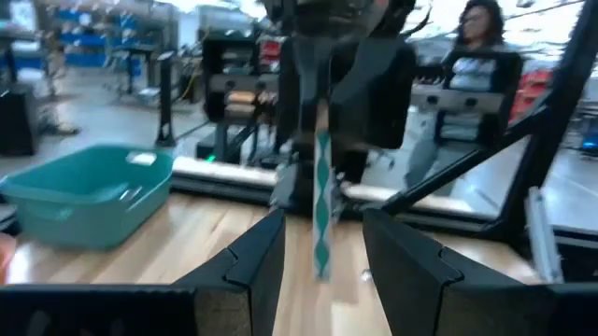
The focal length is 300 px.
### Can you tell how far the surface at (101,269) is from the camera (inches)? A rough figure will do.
14 inches, roughly.

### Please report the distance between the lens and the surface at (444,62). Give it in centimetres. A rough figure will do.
Roughly 17 centimetres.

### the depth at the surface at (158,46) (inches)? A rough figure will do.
Roughly 188 inches.

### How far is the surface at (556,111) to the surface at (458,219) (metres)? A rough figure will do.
Looks like 0.23 metres.

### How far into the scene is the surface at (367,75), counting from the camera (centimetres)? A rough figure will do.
The camera is 15 centimetres from the surface at (367,75).

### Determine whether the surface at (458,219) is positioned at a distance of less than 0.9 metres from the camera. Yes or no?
Yes

